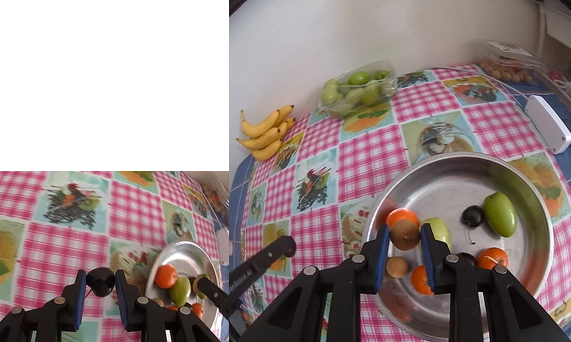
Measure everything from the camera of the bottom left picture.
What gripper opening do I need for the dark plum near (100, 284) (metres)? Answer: 0.025 m
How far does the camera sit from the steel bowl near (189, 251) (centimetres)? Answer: 25.3 cm
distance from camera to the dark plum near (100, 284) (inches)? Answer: 4.6 in
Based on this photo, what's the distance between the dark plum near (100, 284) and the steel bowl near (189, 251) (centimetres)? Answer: 23.3 cm
